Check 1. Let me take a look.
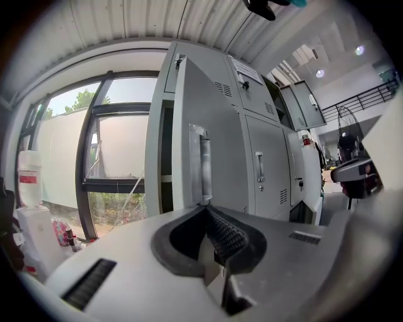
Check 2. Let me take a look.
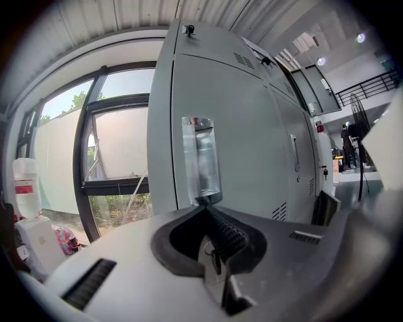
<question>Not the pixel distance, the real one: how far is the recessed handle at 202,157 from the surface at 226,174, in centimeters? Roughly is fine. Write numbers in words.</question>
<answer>Five centimetres</answer>
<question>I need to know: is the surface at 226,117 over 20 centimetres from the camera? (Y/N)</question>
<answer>N</answer>
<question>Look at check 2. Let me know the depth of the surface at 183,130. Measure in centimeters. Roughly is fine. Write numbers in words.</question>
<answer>Fourteen centimetres</answer>
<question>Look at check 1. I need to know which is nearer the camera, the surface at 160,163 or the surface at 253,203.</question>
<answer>The surface at 160,163</answer>
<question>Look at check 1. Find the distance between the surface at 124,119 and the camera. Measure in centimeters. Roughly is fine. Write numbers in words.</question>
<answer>Eighty-two centimetres</answer>
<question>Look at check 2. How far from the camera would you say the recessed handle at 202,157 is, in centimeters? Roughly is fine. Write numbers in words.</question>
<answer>Fourteen centimetres</answer>
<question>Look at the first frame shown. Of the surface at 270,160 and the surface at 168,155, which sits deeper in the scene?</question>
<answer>The surface at 270,160</answer>
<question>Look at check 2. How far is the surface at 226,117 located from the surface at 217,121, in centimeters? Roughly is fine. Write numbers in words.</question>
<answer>Two centimetres</answer>
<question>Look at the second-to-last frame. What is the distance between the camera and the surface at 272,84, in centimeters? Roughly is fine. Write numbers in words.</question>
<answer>Fifty-four centimetres</answer>
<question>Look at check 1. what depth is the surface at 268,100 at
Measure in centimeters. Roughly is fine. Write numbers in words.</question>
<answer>Forty-three centimetres</answer>
